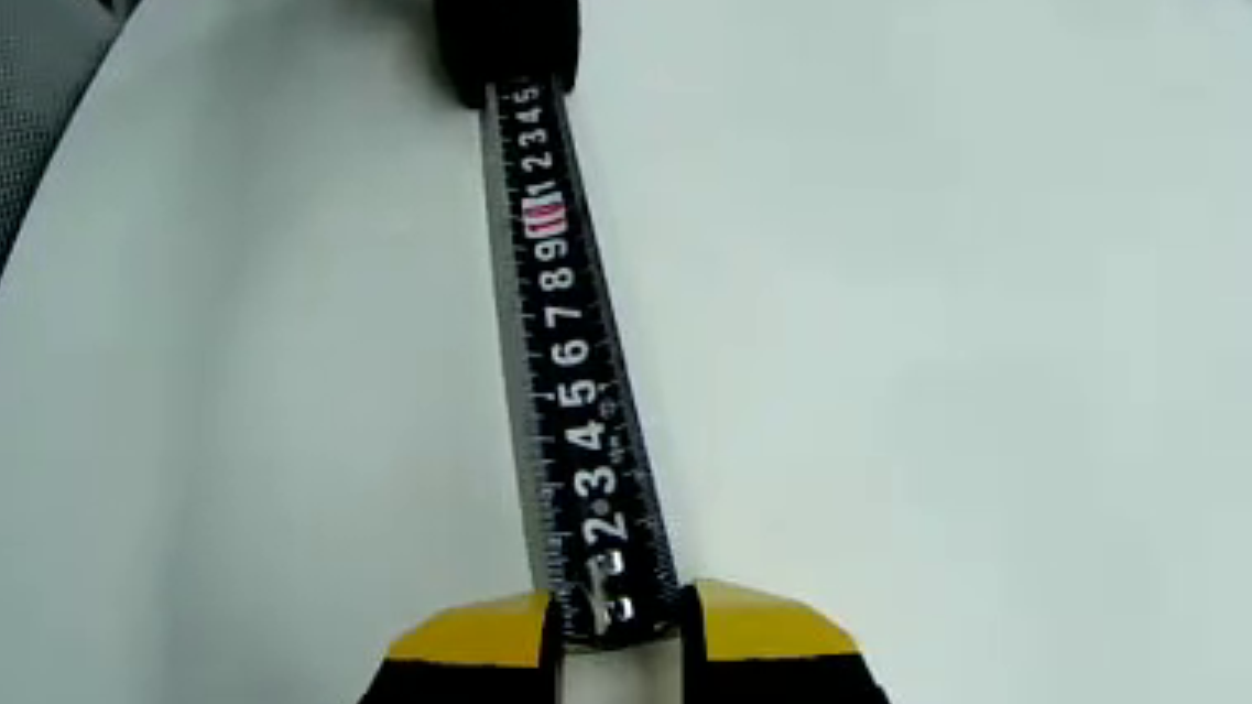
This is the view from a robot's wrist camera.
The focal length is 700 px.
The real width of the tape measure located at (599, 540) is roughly 25 millimetres.
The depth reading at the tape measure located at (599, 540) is 126 millimetres.
